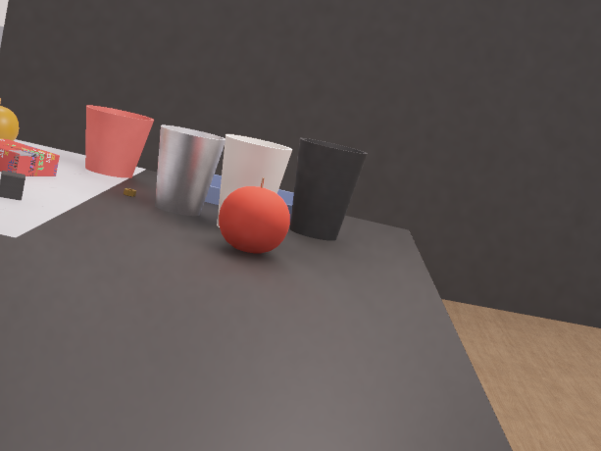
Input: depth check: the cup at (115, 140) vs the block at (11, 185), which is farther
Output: cup
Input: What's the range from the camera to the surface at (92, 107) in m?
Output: 1.217
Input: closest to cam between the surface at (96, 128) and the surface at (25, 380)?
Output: surface at (25, 380)
